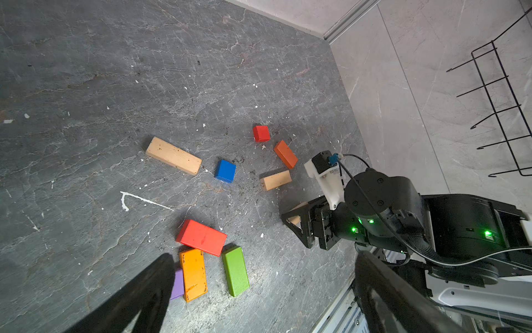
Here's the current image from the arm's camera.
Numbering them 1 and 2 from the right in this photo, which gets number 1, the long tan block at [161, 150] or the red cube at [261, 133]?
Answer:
The red cube.
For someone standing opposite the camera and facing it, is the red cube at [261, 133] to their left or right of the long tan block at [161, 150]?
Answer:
Left.
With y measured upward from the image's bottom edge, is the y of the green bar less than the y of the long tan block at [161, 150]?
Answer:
Yes.
